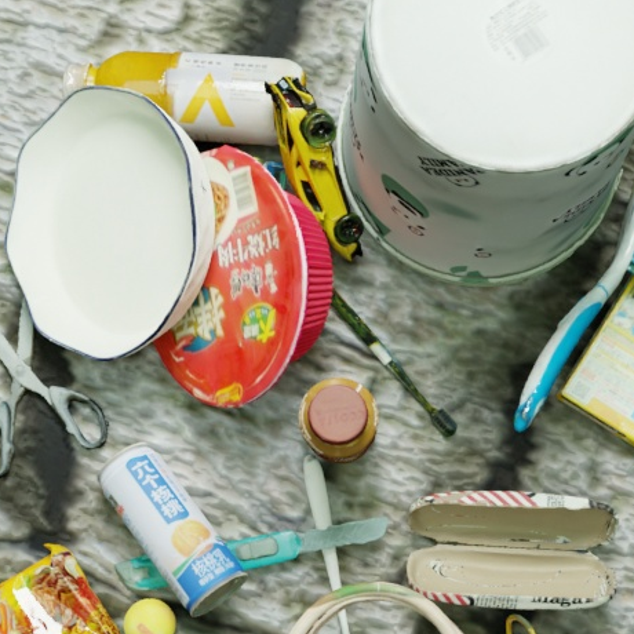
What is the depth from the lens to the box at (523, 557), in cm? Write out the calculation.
Edge pixels: (406, 573), (614, 578)
Real size across the line of sight ≈ 16.0 cm
Size in pixels = √((614 - 406)² + (578 - 573)²) = 208 px
Focal length ≈ 1260 px
Distance = focal length · real size / size in pixels = 1260 · 16.0 / 208 = 96.9 cm
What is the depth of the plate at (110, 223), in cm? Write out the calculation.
Edge pixels: (108, 87), (108, 360)
Real size across the line of sight ≈ 20.8 cm
Size in pixels = 360 - 87 = 273 px
Distance = focal length · real size / size in pixels = 1260 · 20.8 / 273 = 96.0 cm
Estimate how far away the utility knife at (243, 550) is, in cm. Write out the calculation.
Edge pixels: (121, 581), (386, 531)
Real size across the line of sight ≈ 21.3 cm
Size in pixels = √((386 - 121)² + (581 - 531)²) = 270 px
Distance = focal length · real size / size in pixels = 1260 · 21.3 / 270 = 99.4 cm
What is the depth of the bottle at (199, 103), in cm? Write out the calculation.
Edge pixels: (70, 66), (302, 82)
Real size across the line of sight ≈ 18.4 cm
Size in pixels = √((302 - 70)² + (82 - 66)²) = 233 px
Distance = focal length · real size / size in pixels = 1260 · 18.4 / 233 = 99.5 cm
